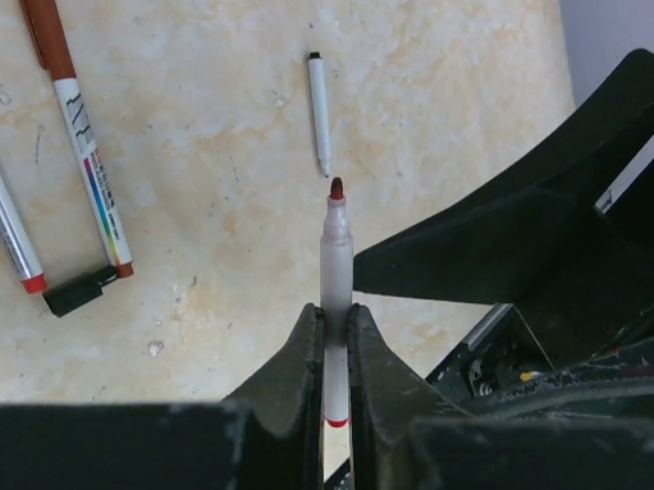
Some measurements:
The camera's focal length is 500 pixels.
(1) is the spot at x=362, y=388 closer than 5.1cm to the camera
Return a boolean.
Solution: false
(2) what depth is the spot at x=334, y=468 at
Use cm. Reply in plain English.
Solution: In this image, the depth of the spot at x=334, y=468 is roughly 37.5cm.
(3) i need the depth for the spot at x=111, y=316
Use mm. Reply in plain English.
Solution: The spot at x=111, y=316 lies at roughly 263mm from the camera.
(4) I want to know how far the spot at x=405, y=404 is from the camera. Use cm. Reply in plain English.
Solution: The z-distance from the camera to the spot at x=405, y=404 is 7.7cm.
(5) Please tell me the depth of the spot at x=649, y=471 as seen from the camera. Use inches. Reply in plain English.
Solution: Looking through the camera, the spot at x=649, y=471 is about 1.2in away.
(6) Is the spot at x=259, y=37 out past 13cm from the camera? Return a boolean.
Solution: true
